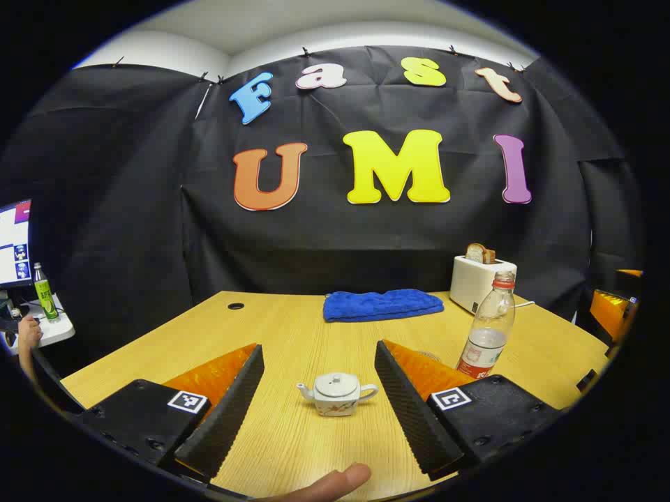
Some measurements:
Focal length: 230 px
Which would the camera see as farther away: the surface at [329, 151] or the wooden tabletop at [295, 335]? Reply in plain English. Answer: Comparing the wooden tabletop at [295, 335] and the surface at [329, 151], the more distant object is the surface at [329, 151].
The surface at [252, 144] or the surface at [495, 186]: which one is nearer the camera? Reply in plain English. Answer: Depth-wise, of the surface at [252, 144] and the surface at [495, 186], the nearer is the surface at [495, 186].
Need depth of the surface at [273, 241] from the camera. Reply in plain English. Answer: The distance between the camera and the surface at [273, 241] comes out to 71.9 centimetres.
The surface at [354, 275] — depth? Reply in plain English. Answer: The range from the camera to the surface at [354, 275] is 69.6 centimetres.
